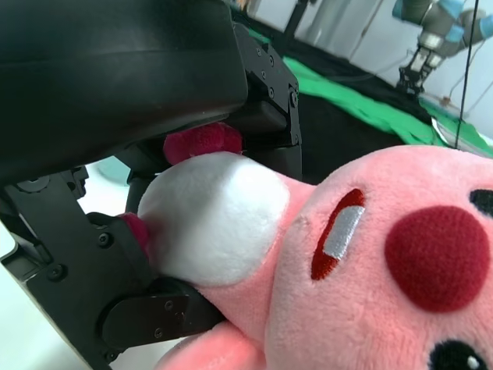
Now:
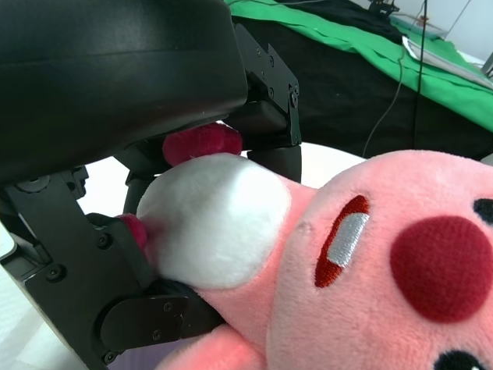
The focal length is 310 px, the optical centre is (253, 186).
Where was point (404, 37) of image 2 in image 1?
[433, 119]
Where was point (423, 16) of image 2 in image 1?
[447, 97]
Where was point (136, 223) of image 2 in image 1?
on the gripper
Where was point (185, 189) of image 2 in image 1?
moved
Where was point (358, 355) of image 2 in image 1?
moved
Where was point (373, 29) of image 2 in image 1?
[405, 109]
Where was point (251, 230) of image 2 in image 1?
moved
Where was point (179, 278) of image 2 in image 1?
moved
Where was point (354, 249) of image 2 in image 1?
moved
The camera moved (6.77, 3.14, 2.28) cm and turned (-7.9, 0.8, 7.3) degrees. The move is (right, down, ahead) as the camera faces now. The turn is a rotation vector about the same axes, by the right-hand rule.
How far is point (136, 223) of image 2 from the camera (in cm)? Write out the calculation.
Same point in image 1: it moves with the camera, so can't triangulate
Estimated depth ≈ 9.6 cm
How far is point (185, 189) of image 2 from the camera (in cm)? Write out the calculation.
Same point in image 1: it moved, so can't triangulate
Estimated depth ≈ 10.7 cm
